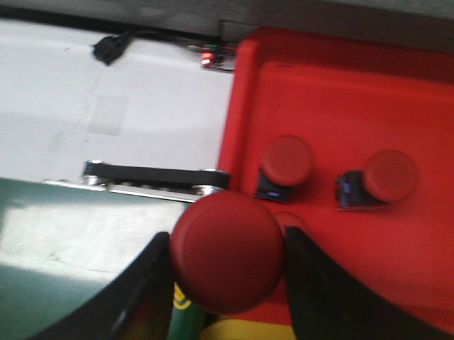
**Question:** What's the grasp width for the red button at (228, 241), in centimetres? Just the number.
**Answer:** 3.4

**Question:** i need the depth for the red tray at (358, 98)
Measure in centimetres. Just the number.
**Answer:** 34.9

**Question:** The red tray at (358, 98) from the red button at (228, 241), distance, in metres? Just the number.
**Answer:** 0.289

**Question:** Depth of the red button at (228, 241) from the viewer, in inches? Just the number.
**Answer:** 4.2

